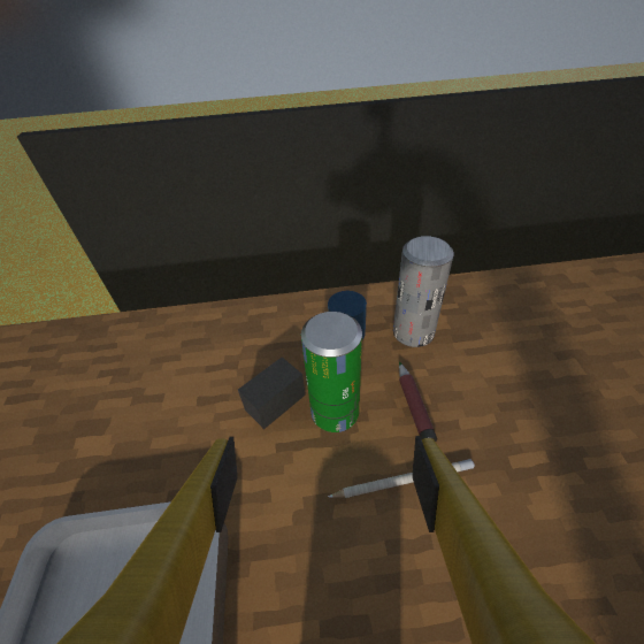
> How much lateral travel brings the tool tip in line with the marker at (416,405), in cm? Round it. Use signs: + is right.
10
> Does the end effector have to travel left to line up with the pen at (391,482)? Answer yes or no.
no
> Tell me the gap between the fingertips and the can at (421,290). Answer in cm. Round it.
31
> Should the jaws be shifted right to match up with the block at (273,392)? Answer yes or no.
no
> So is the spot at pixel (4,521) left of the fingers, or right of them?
left
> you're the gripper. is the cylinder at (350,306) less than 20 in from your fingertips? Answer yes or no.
yes
